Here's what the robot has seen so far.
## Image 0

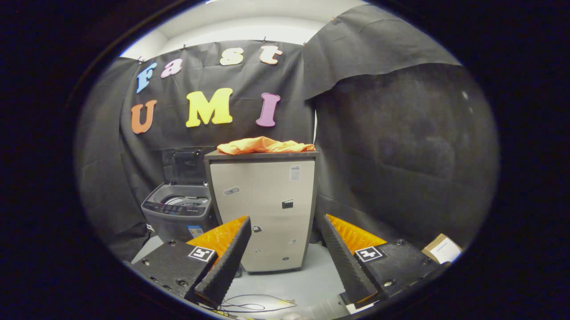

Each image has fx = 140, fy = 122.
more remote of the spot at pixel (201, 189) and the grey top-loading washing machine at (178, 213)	the spot at pixel (201, 189)
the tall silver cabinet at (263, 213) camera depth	48.0 centimetres
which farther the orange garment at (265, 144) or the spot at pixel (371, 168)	the spot at pixel (371, 168)
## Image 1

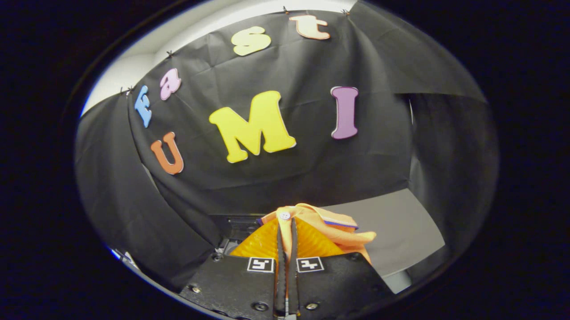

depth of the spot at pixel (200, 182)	77.1 centimetres
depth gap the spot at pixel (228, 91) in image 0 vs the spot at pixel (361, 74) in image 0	43.7 centimetres
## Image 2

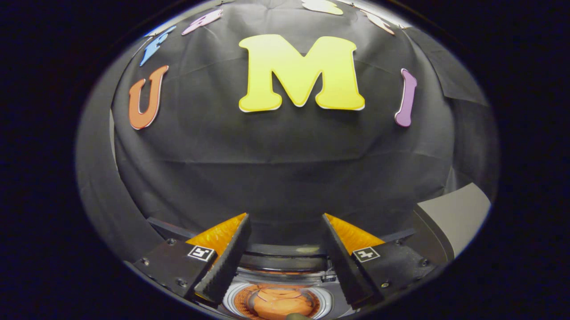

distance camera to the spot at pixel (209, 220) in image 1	91.8 centimetres
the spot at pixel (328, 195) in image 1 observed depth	78.1 centimetres
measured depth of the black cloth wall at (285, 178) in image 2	45.6 centimetres
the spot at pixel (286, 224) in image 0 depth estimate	51.9 centimetres
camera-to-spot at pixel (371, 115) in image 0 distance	55.1 centimetres
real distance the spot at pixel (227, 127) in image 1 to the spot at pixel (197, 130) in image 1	19.2 centimetres
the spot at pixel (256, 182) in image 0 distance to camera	45.1 centimetres
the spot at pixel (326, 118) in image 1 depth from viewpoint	59.7 centimetres
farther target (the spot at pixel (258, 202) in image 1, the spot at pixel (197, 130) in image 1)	the spot at pixel (258, 202) in image 1
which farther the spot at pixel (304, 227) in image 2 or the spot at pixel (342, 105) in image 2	the spot at pixel (304, 227) in image 2
